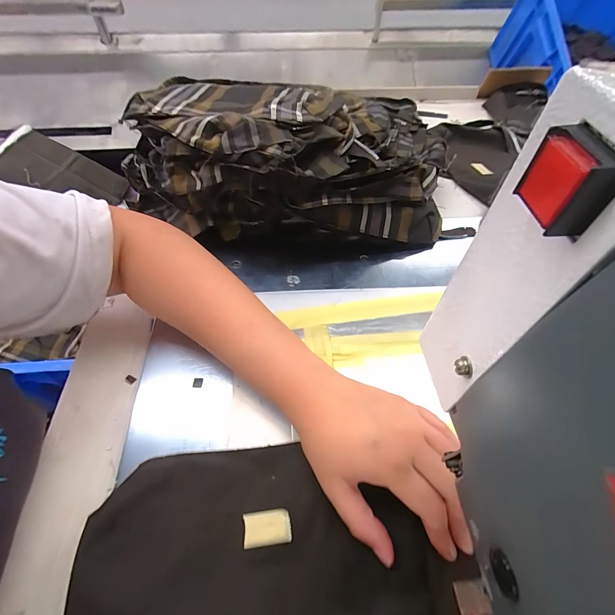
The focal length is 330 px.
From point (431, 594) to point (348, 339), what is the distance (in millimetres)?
190

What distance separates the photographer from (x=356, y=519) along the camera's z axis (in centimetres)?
21.6

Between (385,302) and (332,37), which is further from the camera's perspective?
(332,37)

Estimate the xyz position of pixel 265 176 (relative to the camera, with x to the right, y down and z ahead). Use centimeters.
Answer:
(-3.9, -12.2, 30.9)

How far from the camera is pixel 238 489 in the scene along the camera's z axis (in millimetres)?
237

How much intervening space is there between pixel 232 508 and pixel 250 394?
3.41 inches

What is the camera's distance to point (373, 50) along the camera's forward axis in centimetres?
91.7

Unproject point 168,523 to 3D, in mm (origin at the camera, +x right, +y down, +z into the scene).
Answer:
(-91, 142, 217)

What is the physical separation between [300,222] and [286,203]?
3.34 inches

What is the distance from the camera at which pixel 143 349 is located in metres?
0.318

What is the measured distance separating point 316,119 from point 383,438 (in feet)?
1.040

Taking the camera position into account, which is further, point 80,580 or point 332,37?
point 332,37

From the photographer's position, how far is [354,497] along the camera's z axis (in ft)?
0.723

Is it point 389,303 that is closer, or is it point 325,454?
point 325,454

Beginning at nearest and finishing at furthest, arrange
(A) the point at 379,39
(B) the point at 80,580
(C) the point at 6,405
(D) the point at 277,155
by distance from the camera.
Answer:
(B) the point at 80,580 → (C) the point at 6,405 → (D) the point at 277,155 → (A) the point at 379,39

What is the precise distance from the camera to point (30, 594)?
0.703ft

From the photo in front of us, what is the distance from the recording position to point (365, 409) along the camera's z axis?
9.19 inches

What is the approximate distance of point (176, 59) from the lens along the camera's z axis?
917 mm

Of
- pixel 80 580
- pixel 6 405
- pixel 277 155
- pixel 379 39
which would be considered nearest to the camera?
pixel 80 580

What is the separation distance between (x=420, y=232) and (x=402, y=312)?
10.9cm

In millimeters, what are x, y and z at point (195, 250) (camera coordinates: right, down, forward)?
(-101, -52, 299)

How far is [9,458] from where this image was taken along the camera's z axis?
0.696 feet

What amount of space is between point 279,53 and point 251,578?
1144mm
